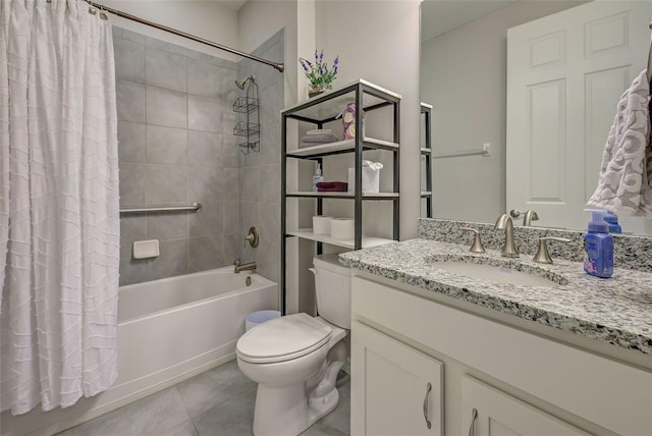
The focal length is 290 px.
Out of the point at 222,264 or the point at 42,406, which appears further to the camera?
the point at 222,264

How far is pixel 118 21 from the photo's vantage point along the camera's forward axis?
2.03 m

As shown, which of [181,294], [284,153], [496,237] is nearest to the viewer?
[496,237]

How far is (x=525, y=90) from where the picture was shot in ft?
3.73

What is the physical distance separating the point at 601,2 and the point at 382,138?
0.92 metres

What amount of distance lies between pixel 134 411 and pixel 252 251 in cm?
123

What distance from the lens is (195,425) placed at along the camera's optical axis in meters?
1.40

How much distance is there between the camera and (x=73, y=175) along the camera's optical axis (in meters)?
1.28

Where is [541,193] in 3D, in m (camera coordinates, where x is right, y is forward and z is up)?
(0.81, 1.11, 0.09)

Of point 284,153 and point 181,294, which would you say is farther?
point 181,294

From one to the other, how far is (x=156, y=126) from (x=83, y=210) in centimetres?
109

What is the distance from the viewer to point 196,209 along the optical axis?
237cm

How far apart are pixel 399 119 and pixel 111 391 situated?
79.7 inches

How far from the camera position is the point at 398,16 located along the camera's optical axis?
152 cm

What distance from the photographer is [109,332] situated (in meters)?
1.40

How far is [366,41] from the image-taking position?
5.54 ft

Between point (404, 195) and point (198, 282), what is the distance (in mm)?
1743

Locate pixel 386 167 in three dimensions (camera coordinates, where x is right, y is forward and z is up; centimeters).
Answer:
(33, 160, 27)

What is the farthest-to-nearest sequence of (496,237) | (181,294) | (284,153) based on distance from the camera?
(181,294), (284,153), (496,237)

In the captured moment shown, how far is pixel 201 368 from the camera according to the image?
1808mm

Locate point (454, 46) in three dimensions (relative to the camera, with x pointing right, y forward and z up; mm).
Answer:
(586, 1340, 780)

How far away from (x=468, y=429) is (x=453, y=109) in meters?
1.22

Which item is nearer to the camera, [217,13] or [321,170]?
[321,170]
